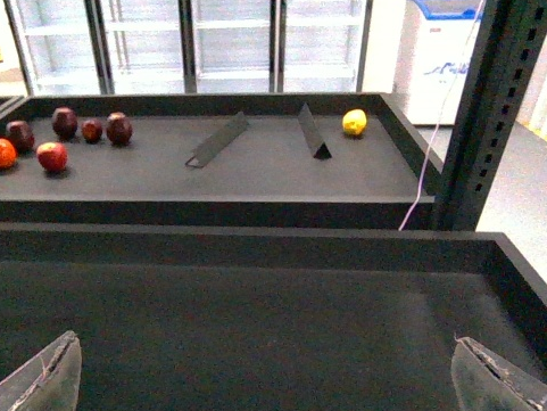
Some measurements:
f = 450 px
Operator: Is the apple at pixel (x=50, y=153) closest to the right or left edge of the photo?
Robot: left
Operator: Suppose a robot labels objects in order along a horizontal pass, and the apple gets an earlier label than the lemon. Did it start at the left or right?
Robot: left
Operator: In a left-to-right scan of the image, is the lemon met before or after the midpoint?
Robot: after
